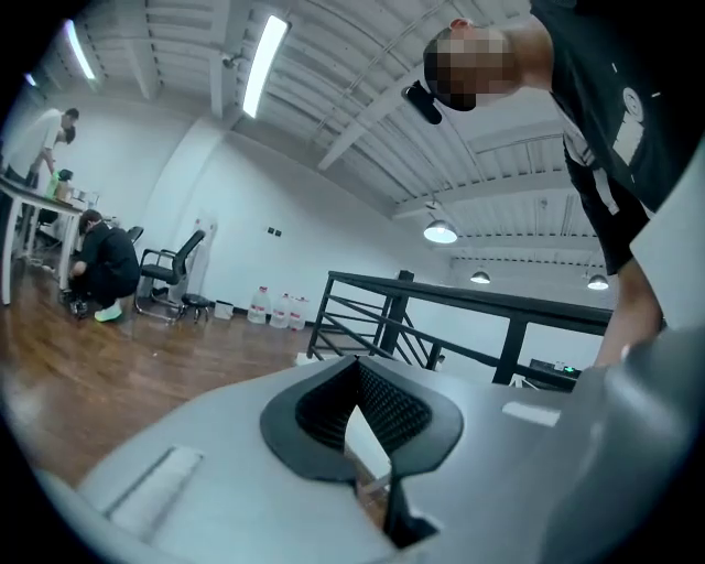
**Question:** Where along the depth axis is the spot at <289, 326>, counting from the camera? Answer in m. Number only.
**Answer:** 2.31

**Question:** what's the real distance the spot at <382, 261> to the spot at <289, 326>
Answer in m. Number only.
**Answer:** 2.16

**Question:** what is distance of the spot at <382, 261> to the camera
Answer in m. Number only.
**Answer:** 3.38

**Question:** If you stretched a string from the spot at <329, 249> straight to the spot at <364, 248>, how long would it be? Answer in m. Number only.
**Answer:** 0.69

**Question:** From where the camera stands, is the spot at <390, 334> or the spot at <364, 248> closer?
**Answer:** spot at <390, 334>

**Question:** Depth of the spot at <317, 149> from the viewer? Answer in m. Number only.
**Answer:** 2.28

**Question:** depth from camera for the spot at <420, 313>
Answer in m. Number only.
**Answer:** 4.34

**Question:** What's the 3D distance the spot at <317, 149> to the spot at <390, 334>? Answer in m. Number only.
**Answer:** 3.03

